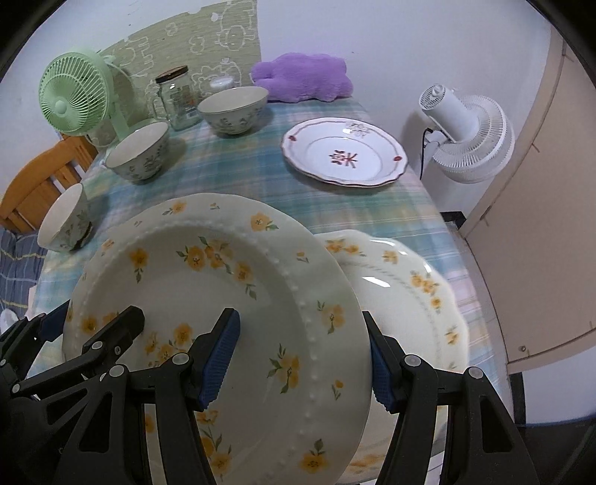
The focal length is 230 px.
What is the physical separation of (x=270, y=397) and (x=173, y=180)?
1.091 feet

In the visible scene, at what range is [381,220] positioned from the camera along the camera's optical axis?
255 mm

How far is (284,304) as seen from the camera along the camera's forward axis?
0.11 m

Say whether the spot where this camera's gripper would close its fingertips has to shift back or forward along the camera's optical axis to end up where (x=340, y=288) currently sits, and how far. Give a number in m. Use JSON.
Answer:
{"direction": "back", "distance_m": 0.031}

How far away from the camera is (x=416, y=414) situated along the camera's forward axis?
4.7cm

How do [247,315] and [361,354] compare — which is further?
[247,315]

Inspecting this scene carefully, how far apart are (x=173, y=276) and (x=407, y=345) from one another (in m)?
0.19

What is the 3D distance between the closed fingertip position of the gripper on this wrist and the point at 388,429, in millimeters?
126

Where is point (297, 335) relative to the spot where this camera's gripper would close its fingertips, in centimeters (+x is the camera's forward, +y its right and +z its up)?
(-3.2, 0.0, 0.2)

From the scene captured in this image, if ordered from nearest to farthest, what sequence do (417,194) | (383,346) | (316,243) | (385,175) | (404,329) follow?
1. (383,346)
2. (316,243)
3. (404,329)
4. (385,175)
5. (417,194)

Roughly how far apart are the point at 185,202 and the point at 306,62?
0.45 meters

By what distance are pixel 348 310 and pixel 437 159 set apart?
618 mm

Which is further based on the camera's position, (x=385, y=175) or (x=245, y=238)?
(x=385, y=175)

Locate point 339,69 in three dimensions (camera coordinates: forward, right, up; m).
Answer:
(0.385, 0.098, 0.418)

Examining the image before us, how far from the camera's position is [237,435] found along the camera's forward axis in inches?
3.69

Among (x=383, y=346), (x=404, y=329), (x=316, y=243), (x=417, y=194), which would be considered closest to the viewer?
(x=383, y=346)

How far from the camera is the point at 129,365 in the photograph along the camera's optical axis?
4.33 inches

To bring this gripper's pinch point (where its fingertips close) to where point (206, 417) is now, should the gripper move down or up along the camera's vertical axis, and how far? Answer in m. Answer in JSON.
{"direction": "down", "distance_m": 0.059}

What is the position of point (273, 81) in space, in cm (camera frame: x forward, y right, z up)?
(38.9, -4.8, 37.2)

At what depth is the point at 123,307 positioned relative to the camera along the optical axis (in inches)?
4.84

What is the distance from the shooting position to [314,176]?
0.818ft

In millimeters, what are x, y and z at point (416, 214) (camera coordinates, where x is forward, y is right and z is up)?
(258, 152, 51)

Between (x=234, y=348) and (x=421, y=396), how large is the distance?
86 mm

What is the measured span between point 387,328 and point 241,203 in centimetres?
15.9

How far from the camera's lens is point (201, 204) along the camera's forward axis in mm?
132

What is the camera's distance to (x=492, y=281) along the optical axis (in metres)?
0.87

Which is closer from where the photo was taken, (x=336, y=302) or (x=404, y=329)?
(x=336, y=302)
